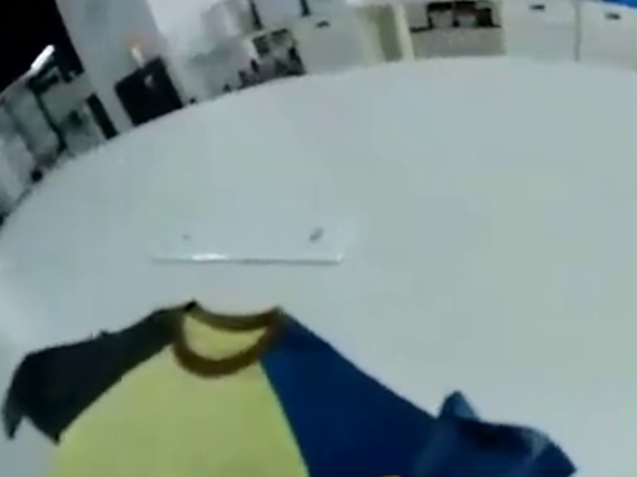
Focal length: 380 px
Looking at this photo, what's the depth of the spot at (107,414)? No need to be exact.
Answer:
Its depth is about 0.33 meters.
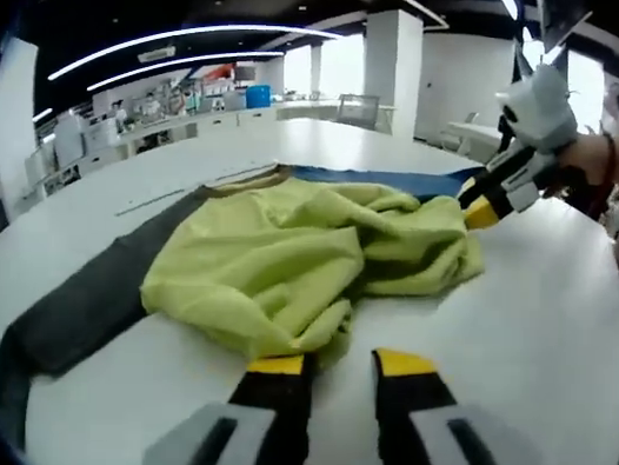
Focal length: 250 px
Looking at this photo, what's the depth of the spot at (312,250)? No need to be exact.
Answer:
Its depth is about 0.15 meters.
